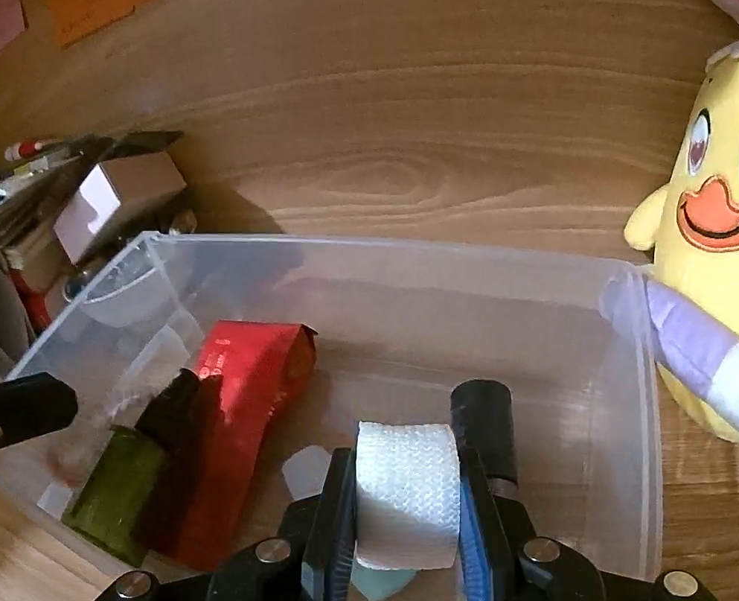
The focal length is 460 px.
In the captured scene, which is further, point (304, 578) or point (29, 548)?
point (29, 548)

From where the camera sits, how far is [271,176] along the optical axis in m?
0.300

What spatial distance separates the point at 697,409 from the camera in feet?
0.486

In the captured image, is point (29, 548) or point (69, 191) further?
point (69, 191)

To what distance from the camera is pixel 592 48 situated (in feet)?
0.647

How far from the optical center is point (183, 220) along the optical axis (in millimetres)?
297

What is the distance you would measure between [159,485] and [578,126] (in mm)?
275

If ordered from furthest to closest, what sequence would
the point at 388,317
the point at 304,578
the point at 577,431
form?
1. the point at 388,317
2. the point at 577,431
3. the point at 304,578

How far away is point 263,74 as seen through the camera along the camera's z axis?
25.5 centimetres

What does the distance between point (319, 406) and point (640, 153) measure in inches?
9.01

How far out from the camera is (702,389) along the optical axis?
11.7 cm

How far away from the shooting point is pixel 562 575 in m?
0.061

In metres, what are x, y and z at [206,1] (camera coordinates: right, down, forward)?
(-0.102, -0.186, 0.228)

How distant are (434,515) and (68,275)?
31.2 cm

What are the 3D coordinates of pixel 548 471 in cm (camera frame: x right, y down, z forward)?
(7.6, 7.1, 17.5)

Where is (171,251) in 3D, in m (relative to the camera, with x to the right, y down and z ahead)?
(-0.113, -0.030, 0.245)

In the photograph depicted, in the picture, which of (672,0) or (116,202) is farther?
(116,202)

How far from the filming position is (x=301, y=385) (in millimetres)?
225

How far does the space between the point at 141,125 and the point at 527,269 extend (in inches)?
11.14

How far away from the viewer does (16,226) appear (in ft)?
0.795

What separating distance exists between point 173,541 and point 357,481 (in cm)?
11.6

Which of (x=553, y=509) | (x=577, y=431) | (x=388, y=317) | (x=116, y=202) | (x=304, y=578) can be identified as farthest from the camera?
(x=116, y=202)

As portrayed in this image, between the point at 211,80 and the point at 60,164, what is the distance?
0.120 metres
